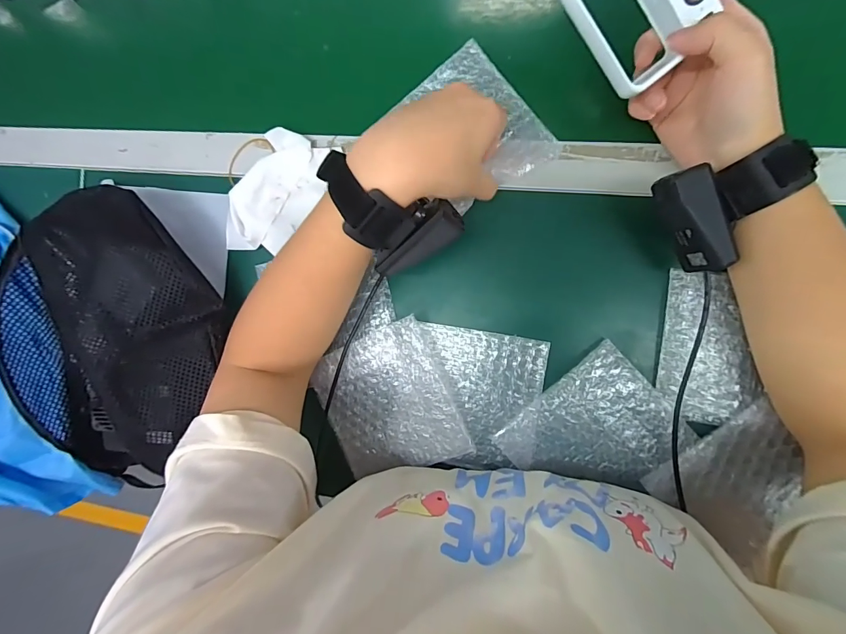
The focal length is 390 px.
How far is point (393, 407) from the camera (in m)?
0.33
